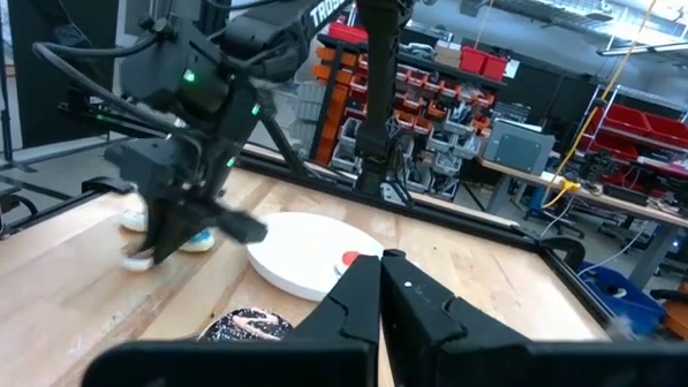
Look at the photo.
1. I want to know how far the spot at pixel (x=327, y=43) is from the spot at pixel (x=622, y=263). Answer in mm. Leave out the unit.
2995
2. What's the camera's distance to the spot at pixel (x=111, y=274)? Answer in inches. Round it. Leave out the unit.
14
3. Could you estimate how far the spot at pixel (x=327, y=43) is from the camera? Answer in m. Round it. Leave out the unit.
2.41
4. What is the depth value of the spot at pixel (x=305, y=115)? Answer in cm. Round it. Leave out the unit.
253
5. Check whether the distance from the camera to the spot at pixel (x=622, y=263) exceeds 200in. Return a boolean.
false
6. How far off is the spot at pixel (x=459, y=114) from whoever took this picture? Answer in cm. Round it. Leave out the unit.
215
